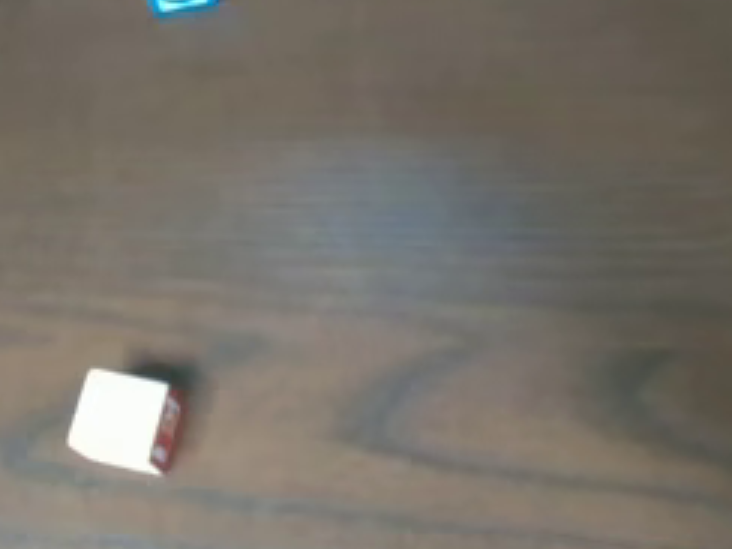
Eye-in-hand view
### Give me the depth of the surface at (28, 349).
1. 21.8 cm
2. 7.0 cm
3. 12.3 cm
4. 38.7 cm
4

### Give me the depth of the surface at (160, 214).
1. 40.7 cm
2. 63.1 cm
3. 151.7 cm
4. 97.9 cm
1

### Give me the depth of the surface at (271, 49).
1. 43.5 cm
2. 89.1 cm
1

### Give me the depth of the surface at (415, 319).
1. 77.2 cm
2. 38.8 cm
2

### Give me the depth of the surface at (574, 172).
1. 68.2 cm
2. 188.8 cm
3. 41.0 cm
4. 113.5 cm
3

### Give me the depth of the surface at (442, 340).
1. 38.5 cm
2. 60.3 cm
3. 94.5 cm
1

